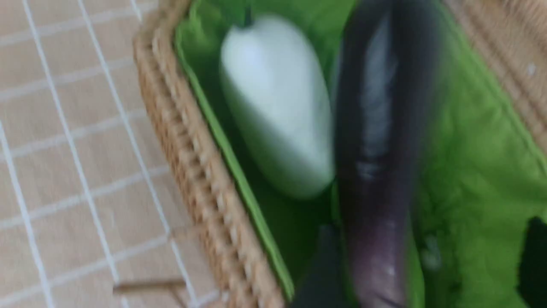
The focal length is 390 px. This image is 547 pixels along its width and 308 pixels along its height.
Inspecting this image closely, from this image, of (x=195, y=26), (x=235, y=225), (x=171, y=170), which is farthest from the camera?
(x=171, y=170)

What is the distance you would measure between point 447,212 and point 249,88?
0.146 m

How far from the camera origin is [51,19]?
325mm

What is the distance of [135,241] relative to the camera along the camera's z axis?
27.1 centimetres

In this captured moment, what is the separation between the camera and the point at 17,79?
301 millimetres

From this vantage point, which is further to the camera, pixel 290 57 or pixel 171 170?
pixel 171 170

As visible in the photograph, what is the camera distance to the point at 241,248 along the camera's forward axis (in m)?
0.146

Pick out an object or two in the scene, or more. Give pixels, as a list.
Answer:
- eggplant [376,150]

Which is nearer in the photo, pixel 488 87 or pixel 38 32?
pixel 488 87

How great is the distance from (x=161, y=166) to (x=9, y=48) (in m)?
0.160

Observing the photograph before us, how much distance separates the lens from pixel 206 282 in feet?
0.880

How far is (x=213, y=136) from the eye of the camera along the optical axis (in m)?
0.166

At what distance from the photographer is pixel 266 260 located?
0.146 meters

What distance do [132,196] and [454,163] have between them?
0.712ft

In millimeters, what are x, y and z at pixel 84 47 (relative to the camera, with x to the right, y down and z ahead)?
(-162, -93, 320)

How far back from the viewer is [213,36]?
196 millimetres

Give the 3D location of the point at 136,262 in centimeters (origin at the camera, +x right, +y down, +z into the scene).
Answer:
(-10.0, 7.0, 26.6)

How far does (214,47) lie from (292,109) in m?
0.051
